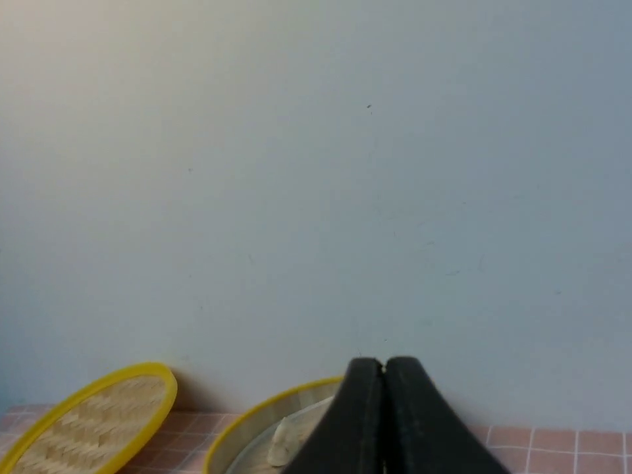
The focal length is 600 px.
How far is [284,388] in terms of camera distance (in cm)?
82.4

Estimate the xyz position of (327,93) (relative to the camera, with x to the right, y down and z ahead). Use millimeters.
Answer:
(13, -153, 641)

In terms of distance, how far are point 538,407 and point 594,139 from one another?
0.32 metres

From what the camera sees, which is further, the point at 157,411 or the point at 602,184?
the point at 157,411

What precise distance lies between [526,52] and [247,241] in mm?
394

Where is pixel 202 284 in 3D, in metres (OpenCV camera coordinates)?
(-0.151, 0.063, 0.812)

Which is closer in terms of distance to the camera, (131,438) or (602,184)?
(602,184)

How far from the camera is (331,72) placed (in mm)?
631

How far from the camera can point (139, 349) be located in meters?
0.91

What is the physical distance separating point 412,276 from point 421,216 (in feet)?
0.25

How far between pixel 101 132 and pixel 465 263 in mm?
481

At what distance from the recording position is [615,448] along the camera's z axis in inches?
25.19

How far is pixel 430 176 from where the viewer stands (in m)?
0.63

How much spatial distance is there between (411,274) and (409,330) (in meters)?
0.07

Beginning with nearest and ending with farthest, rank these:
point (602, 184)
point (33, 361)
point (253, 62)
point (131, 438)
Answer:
point (602, 184) < point (253, 62) < point (131, 438) < point (33, 361)

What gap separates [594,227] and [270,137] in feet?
1.19

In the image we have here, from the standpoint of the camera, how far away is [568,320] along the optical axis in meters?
0.63

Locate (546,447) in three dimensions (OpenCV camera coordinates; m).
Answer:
(0.265, 0.243, 0.667)

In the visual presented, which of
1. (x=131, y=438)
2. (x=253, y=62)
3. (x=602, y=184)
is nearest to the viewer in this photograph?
(x=602, y=184)

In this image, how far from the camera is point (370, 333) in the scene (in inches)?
28.88

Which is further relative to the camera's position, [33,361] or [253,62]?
[33,361]

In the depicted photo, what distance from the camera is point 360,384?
10.1cm

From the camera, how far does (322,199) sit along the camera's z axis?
0.69 m
